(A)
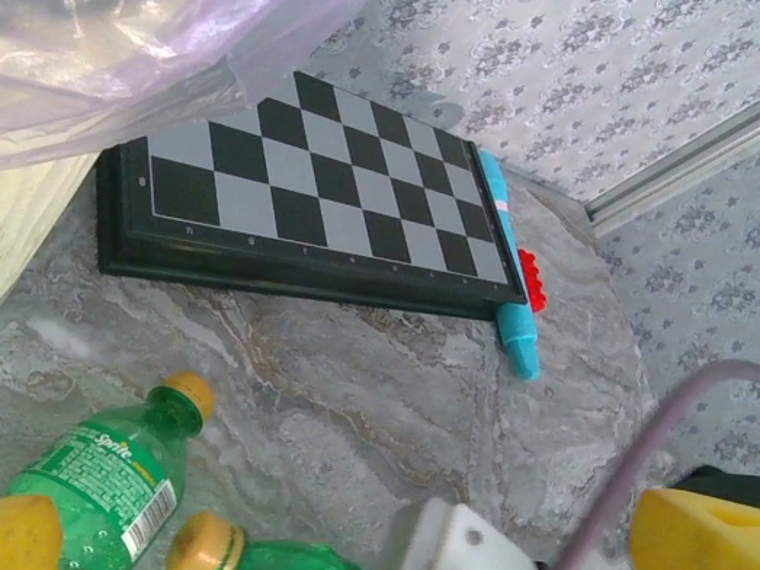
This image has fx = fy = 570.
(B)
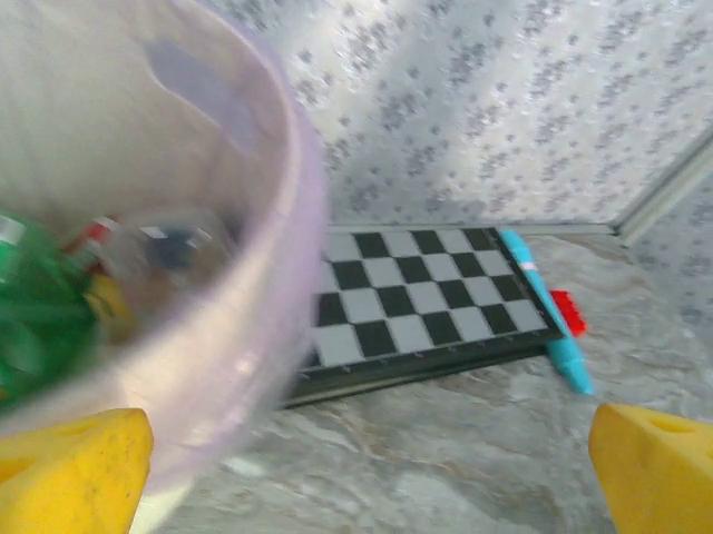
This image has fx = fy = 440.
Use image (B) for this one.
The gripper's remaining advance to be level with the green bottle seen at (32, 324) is 0.109 m.
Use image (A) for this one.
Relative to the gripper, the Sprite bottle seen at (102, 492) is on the left.
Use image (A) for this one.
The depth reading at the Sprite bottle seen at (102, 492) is 0.221 m.
